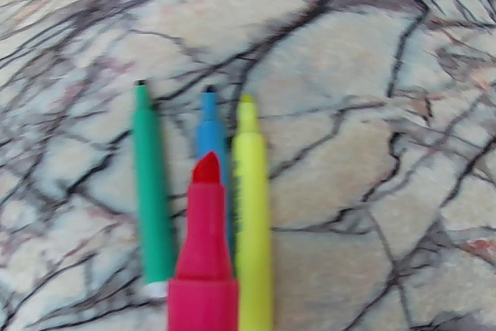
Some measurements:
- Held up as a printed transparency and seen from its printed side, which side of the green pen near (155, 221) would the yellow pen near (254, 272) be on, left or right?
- right
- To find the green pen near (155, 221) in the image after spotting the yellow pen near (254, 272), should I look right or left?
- left
